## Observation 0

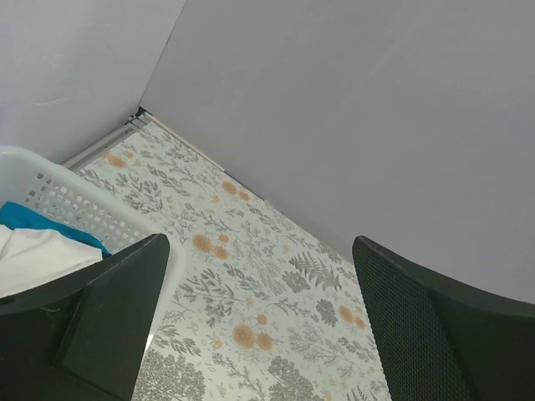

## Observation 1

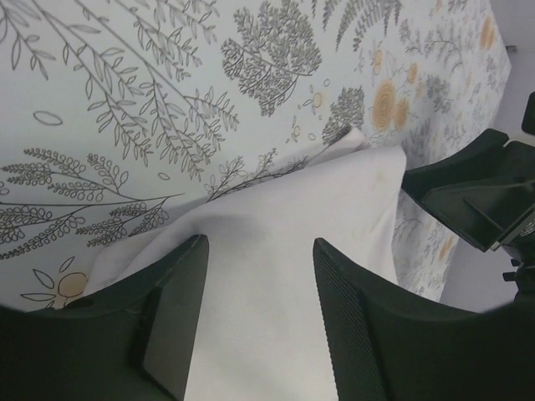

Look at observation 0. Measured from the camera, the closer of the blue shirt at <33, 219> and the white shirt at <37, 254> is the white shirt.
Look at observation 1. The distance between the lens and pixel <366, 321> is eight centimetres.
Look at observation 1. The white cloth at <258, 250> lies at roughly eighteen centimetres from the camera.
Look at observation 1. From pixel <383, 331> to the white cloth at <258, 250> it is eleven centimetres.
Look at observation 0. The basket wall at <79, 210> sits forty-two centimetres from the camera.
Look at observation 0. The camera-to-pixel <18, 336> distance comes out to six centimetres.
